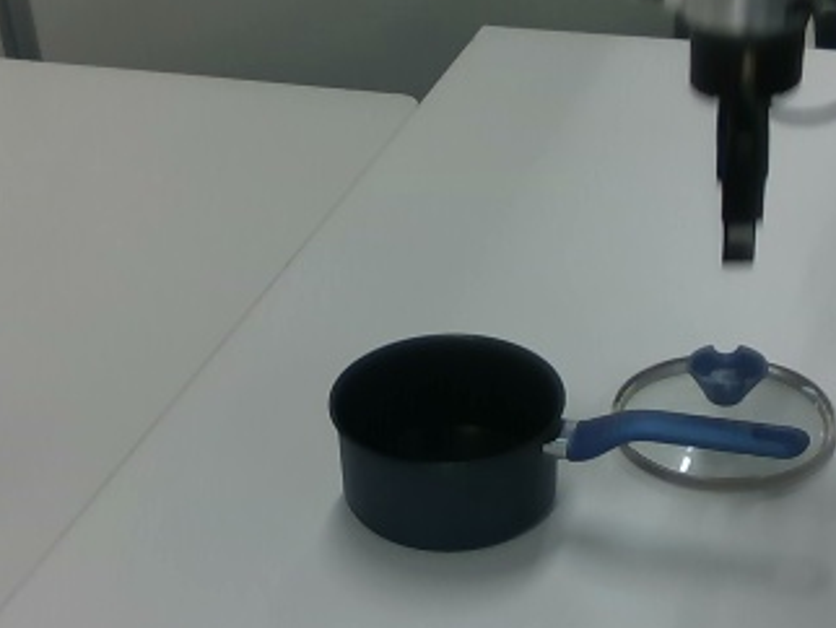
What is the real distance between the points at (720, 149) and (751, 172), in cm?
4.7
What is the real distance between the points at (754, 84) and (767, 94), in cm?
1.2
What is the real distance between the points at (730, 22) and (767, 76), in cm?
4.8
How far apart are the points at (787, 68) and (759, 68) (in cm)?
2.1
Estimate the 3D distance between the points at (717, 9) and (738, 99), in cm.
6.5
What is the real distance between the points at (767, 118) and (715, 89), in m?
0.067
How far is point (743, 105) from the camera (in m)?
1.046
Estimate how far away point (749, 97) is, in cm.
104.3
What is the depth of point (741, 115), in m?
1.051
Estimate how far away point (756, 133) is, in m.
1.056
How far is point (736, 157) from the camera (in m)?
1.037
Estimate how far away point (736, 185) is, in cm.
104.7
